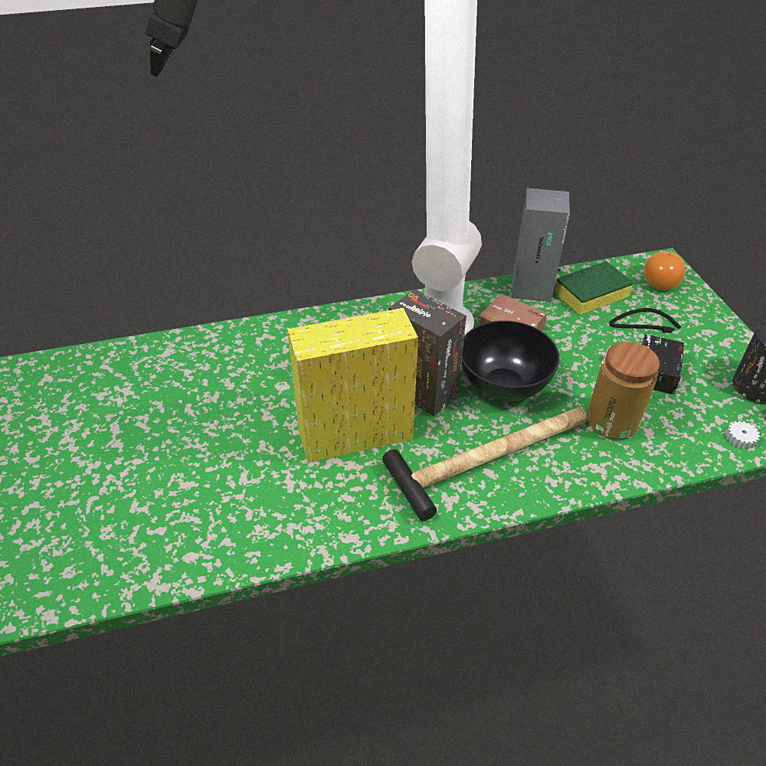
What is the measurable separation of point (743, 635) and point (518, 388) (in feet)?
3.56

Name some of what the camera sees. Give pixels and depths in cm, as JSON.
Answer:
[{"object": "box", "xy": [354, 383], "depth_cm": 96.6}]

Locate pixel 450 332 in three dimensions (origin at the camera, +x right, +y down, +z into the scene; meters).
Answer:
(0.094, -0.069, 1.021)

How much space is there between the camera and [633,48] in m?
4.28

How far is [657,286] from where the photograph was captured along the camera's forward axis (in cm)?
131.7

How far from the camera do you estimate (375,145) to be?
11.226ft

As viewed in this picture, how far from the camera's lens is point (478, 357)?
1180mm

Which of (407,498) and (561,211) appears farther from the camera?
(561,211)

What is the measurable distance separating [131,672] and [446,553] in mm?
788

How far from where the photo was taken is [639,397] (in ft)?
3.34

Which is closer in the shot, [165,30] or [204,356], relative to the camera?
[165,30]

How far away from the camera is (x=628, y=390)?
3.310 feet

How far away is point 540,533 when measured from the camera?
1.92 metres

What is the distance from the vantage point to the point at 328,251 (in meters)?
2.81

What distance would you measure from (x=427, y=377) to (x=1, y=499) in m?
0.61

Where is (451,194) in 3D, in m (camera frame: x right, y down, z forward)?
(0.096, -0.263, 1.032)

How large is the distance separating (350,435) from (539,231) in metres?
0.48

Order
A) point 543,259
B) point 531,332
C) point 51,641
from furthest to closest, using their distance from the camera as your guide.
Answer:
point 543,259
point 531,332
point 51,641
